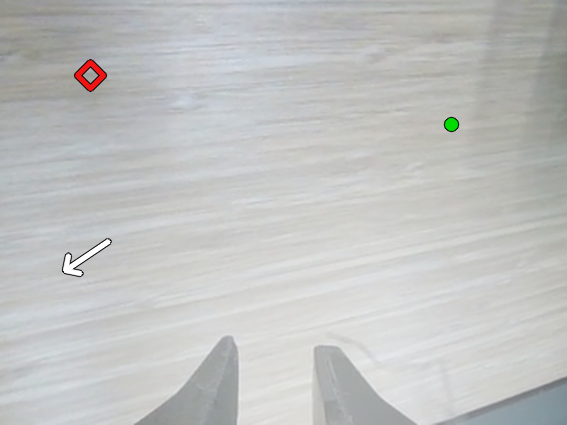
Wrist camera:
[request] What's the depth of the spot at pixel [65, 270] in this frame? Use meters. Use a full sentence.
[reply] The camera sees the spot at pixel [65, 270] at a depth of 0.211 metres.
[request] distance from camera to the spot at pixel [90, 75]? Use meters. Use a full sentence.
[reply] The spot at pixel [90, 75] lies at roughly 0.186 metres from the camera.
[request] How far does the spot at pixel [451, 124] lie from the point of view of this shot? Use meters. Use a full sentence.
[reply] The depth of the spot at pixel [451, 124] is 0.259 metres.
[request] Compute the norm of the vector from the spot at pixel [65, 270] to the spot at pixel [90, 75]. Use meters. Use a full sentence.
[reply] The spot at pixel [65, 270] and the spot at pixel [90, 75] are 0.063 metres apart.
